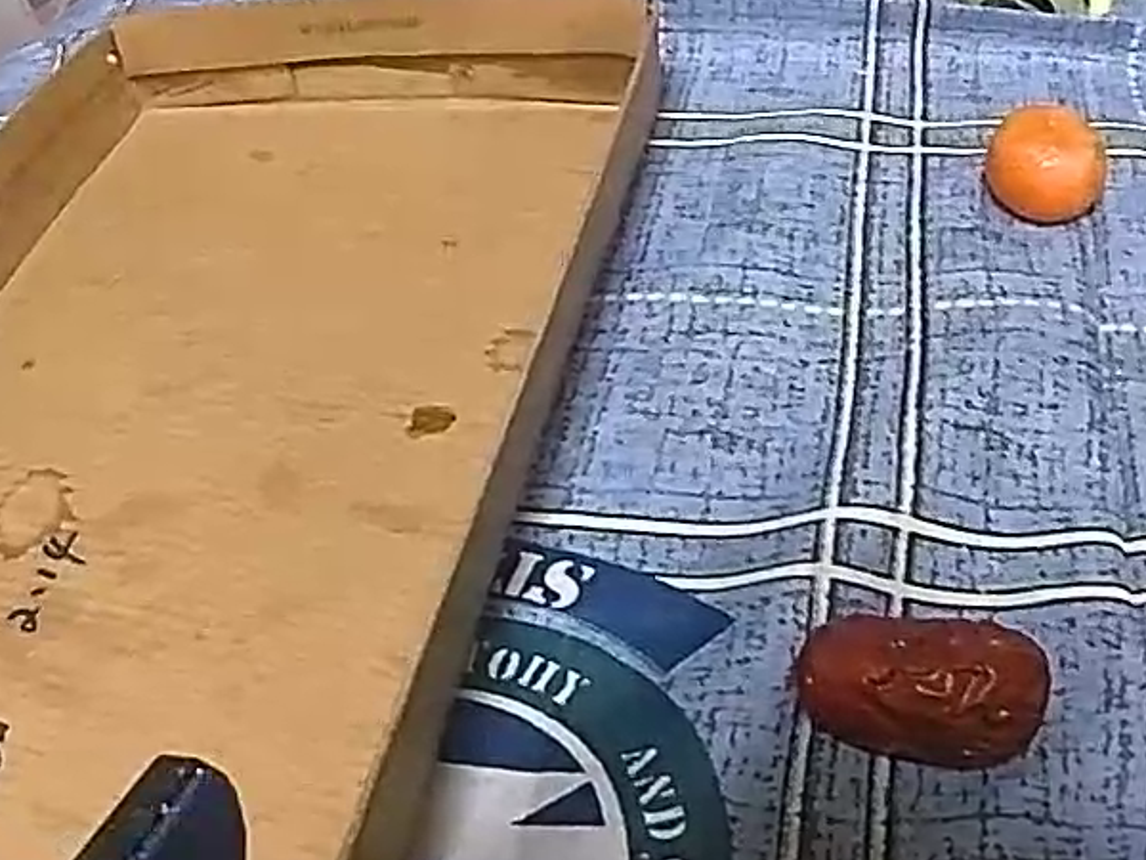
Question: For someone facing the lens head-on, which arm, left or right, would have to reach across their body to touch the dark date at pixel (921, 690)?
A: left B: right
Answer: B

Question: Would the centre of the photo get closer to the dark date at pixel (921, 690) if the dark date at pixel (921, 690) were nudged slightly rightward?
A: yes B: no
Answer: B

Question: If the camera panned right, would the cardboard tray at pixel (157, 450)'s distance from the centre of the view grow?
A: yes B: no
Answer: A

